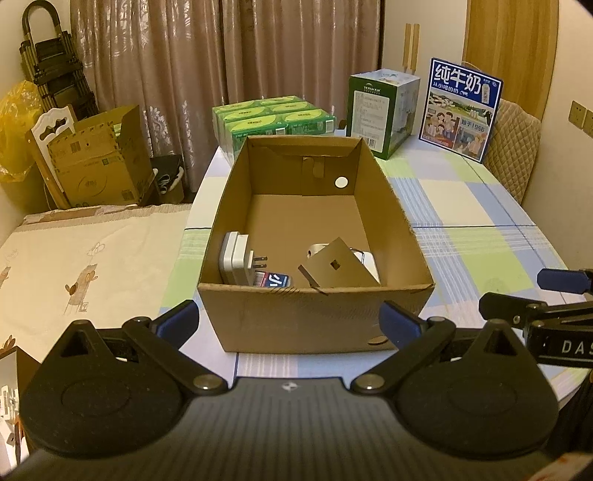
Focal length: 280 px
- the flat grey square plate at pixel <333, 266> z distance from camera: 341 millimeters
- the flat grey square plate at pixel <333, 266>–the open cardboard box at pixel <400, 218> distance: 101 millimeters
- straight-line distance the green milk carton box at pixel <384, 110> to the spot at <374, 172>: 295 millimeters
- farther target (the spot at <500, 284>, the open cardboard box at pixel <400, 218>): The spot at <500, 284>
